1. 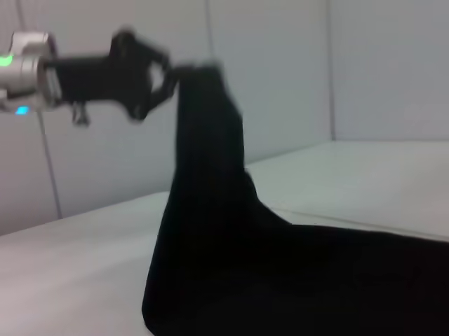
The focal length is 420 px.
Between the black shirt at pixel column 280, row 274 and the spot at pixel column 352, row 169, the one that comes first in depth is the black shirt at pixel column 280, row 274.
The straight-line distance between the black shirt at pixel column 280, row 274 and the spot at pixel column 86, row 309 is 0.193 m.
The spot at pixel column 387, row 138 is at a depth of 1.121 m.
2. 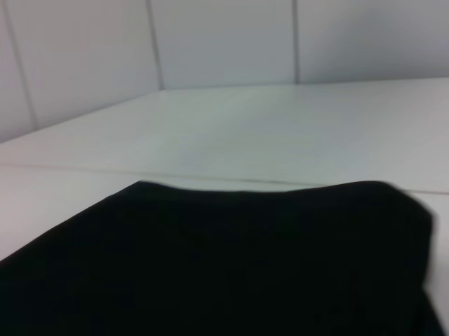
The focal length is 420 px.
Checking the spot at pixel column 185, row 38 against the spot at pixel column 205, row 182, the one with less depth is the spot at pixel column 205, row 182.
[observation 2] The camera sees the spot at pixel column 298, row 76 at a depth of 0.993 m.
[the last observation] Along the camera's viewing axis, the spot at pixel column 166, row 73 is 1.176 m out.
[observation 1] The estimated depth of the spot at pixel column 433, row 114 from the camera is 1.018 m.
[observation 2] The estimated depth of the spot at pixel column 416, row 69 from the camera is 0.868 m.
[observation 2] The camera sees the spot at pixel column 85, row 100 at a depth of 1.026 m.
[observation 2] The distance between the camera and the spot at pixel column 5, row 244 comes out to 0.381 m.
